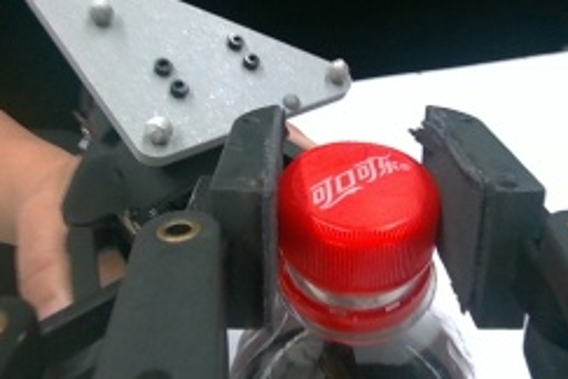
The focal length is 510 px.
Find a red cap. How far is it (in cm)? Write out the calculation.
Position in the image: (358, 207)
Edge pixels: (358, 143), (358, 293)
Span in the image = 293 - 143 = 150 px
Physical span ≈ 3.2 cm
Depth = focal length · physical span / span in the image = 510 · 3.2 / 150 = 10.9 cm
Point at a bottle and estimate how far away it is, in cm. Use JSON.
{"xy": [354, 342], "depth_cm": 10.4}
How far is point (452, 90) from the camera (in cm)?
52.4
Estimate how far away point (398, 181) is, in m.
0.095
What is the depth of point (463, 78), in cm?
54.2
